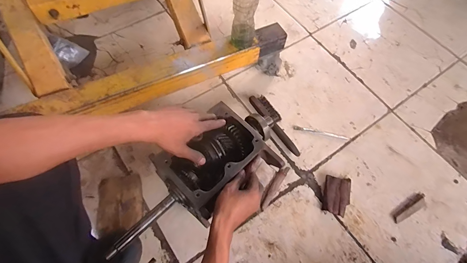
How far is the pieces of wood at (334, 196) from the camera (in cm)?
74.3
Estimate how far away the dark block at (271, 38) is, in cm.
82.1
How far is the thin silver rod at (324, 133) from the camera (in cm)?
84.1
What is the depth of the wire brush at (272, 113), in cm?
82.6
